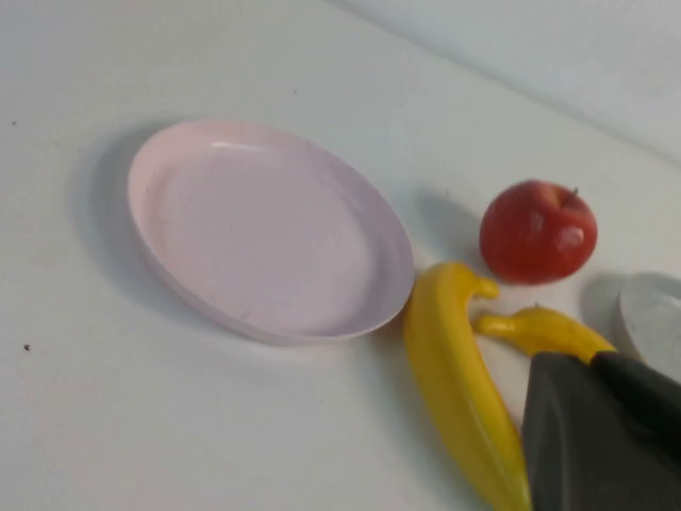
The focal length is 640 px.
Straight-line distance, the pink plate seen at 267,228 to pixel 488,284? I need it in centimetres. Round it. Answer: Best guess: 16cm.
Straight-line distance, pixel 188,296 to the bananas seen at 452,373? I need it in centimetres. Round it. Answer: Best guess: 14cm.
Straight-line distance, pixel 19,160 to pixel 410,381? I need it in centimetres. Round it. Answer: Best guess: 25cm.
Straight-line distance, pixel 253,240 to pixel 550,386? I need it in centimetres. Round it. Answer: Best guess: 31cm.
Which one is deeper in the image, the pink plate seen at 267,228 or the bananas seen at 452,373? Answer: The pink plate is the more distant one.
How far away from the viewer does pixel 410,381 sit? I need it in centimetres. Round it. Answer: I'd say 37cm.
how far away is pixel 370,412 from the camera in this shot
I need it in centimetres. Round it. Answer: About 34cm.
Is pixel 188,296 farther from the camera than pixel 488,284, or is it the other way around? Answer: Looks like pixel 488,284.
